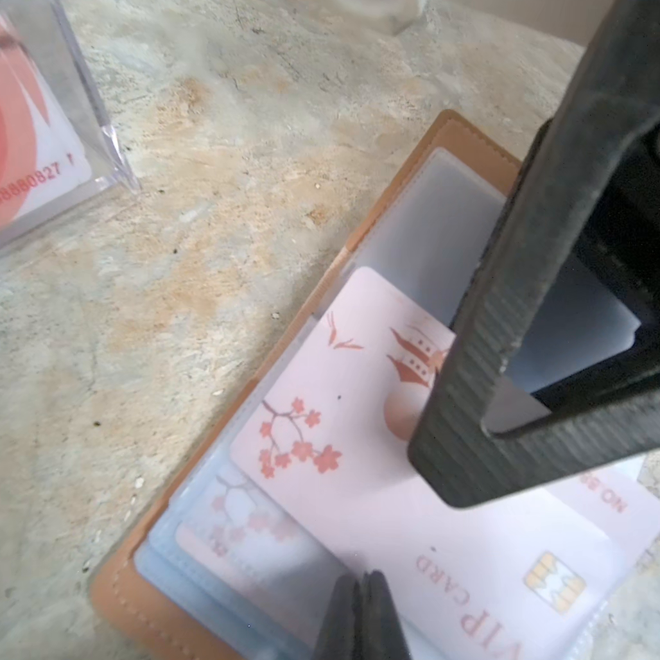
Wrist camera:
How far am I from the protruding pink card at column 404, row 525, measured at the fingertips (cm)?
1.6 cm
